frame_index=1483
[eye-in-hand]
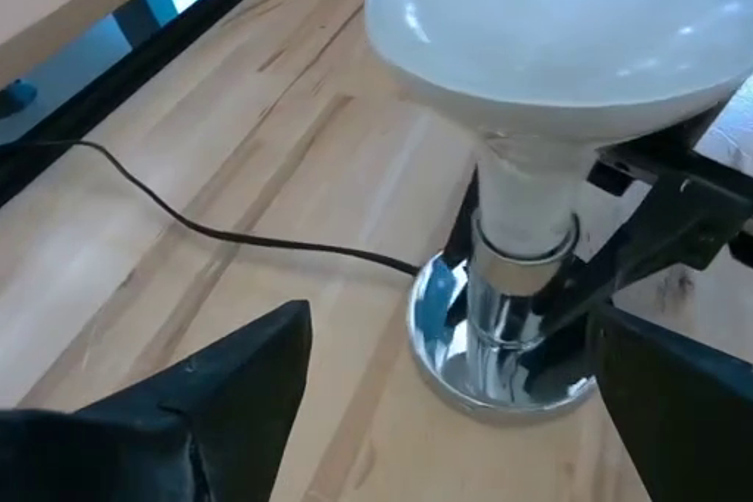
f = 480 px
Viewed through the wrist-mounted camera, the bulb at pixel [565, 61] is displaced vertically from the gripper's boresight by six centimetres up.
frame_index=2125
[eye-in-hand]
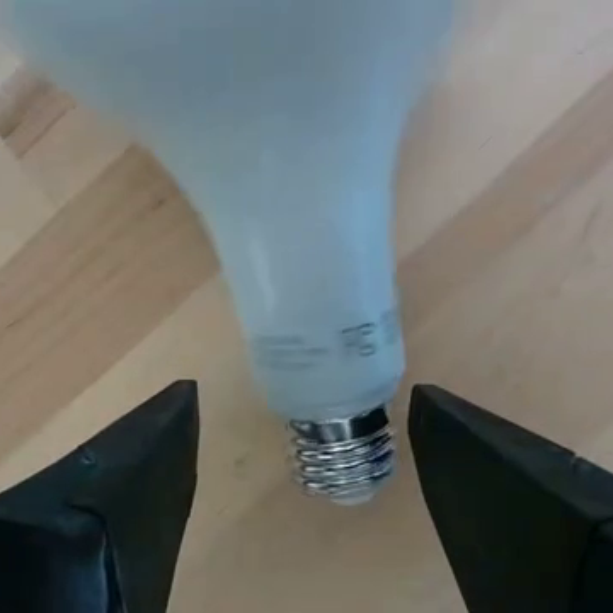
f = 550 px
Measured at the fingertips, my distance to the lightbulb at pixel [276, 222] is four centimetres.
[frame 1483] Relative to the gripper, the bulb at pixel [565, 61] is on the right.
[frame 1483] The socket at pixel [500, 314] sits ten centimetres from the gripper's fingertips.
